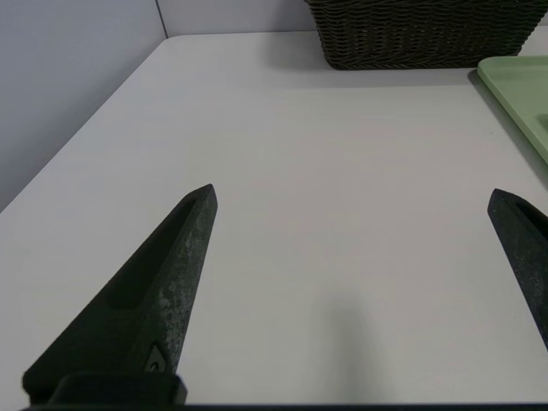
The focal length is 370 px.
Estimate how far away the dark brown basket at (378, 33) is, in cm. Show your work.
Physical size ≈ 23.8 cm
Edge pixels: (319, 34), (529, 34)
Size in the image = 529 - 319 = 210 px
Depth = focal length * physical size / size in the image = 370 * 23.8 / 210 = 41.9 cm
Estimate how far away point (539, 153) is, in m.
0.299
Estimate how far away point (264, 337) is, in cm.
19.2
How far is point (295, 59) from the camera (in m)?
0.483
